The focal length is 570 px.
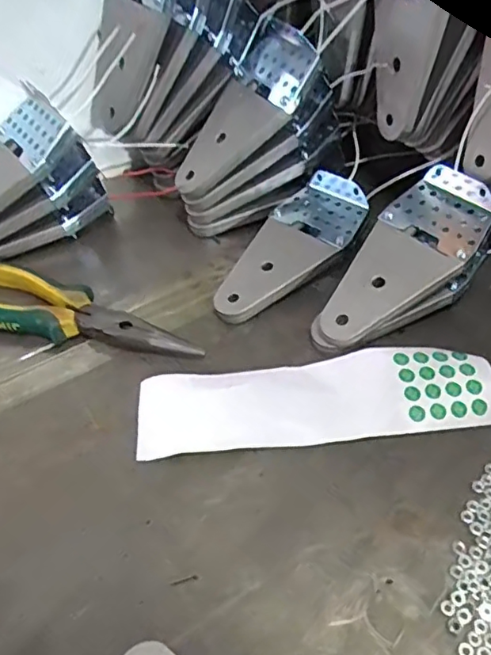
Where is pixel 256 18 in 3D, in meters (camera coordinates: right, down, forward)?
(0.010, -0.244, 0.460)

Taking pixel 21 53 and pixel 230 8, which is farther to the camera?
pixel 21 53

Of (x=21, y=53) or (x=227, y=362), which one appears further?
(x=21, y=53)

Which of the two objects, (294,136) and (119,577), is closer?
(119,577)

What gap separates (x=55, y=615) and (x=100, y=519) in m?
0.052

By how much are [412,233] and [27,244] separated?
292mm

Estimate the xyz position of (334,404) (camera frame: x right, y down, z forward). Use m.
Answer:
(0.055, 0.047, 0.346)

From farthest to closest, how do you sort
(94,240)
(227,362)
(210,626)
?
(94,240) → (227,362) → (210,626)

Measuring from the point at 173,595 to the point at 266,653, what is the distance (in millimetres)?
53

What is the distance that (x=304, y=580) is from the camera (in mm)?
281

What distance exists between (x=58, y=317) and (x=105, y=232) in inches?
4.43

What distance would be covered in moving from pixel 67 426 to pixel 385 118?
1.007 ft

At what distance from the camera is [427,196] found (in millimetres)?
400

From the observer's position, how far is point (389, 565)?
28.6cm

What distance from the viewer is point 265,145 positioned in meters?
0.435

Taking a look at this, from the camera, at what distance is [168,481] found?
32.5 cm

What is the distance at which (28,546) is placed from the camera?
0.299 m

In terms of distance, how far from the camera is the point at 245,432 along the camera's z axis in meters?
0.338

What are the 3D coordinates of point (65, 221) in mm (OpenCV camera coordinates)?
(-140, -82, 453)

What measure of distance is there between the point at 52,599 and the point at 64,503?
53 millimetres

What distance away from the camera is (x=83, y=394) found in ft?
1.200

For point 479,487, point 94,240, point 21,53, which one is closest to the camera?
point 479,487

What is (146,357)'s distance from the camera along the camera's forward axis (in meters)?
0.376
